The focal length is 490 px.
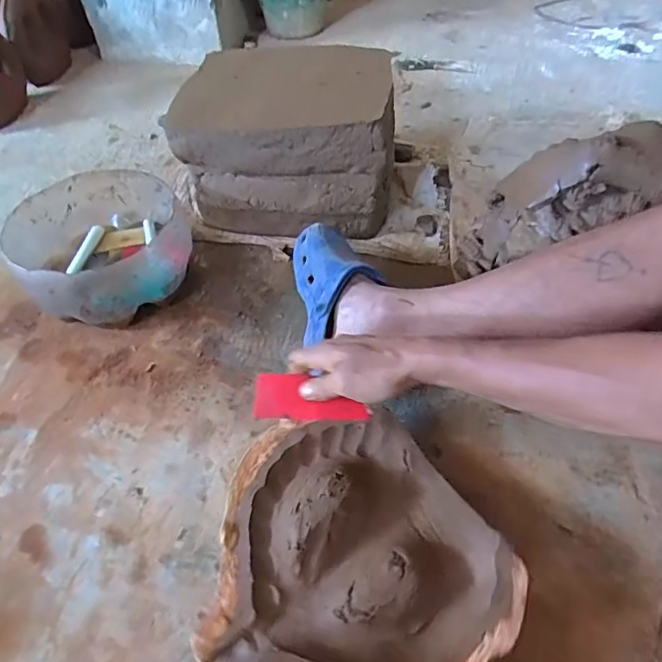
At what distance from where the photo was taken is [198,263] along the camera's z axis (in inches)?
31.15

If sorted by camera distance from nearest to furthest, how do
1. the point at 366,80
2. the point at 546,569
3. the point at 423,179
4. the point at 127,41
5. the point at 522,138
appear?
the point at 546,569 → the point at 366,80 → the point at 423,179 → the point at 522,138 → the point at 127,41

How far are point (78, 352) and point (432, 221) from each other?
1.907 feet

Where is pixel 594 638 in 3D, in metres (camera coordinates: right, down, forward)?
(0.239, 0.280, 0.445)

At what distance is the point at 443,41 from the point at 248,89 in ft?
2.907

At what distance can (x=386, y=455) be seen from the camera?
51.3 cm

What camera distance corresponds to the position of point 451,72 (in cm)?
119.5

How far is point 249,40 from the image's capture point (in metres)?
1.401

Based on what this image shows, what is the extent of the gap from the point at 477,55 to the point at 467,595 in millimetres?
1262

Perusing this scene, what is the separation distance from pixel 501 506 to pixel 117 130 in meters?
1.053

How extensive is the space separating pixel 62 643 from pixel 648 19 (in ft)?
5.880

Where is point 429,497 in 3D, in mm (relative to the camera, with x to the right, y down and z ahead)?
(100, 168, 493)

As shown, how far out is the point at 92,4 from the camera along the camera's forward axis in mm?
1244

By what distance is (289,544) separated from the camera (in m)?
0.447

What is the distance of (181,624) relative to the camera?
0.463m

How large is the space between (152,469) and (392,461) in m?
0.276

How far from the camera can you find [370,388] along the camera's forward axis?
0.430 m

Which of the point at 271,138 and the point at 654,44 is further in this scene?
the point at 654,44

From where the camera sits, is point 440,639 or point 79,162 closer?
point 440,639

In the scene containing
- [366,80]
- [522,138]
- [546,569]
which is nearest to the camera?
[546,569]

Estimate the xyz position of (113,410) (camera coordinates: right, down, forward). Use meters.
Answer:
(-0.274, 0.101, 0.617)

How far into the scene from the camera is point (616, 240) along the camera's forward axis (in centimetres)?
46.7
